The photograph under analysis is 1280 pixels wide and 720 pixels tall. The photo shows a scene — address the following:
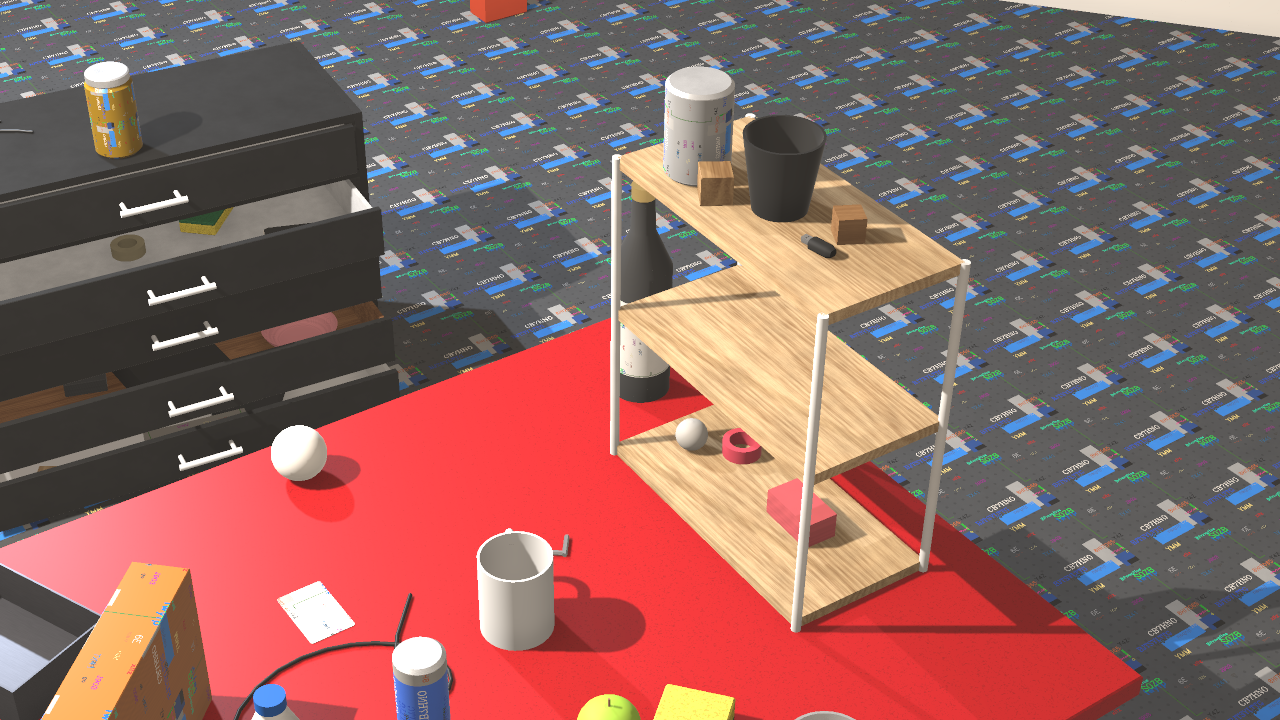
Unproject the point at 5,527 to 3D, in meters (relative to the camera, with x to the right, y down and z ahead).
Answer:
(-1.046, 0.276, 3.020)

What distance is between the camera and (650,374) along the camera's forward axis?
2.326 m

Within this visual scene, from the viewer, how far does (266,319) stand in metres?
3.119

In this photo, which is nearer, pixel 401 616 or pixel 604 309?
pixel 401 616

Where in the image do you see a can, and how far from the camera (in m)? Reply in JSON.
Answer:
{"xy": [697, 121], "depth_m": 1.923}

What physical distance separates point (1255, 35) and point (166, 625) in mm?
3699

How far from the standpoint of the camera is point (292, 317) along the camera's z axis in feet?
10.312

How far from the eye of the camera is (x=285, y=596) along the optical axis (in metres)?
2.046

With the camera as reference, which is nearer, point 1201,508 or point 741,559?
point 741,559

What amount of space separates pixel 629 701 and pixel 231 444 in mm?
1471

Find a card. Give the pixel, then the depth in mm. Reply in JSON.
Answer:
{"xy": [315, 612], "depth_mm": 2026}

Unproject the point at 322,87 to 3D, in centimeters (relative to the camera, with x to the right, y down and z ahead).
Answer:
(-54.9, -47.1, 316.6)

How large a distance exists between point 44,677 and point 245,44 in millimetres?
2906

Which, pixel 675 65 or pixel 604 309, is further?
pixel 675 65

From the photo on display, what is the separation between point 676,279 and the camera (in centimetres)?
369.9

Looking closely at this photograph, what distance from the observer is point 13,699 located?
1.850 meters

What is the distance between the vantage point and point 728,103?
192.7 cm

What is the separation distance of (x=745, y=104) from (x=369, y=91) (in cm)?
89.2

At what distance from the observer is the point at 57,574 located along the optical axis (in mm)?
2071
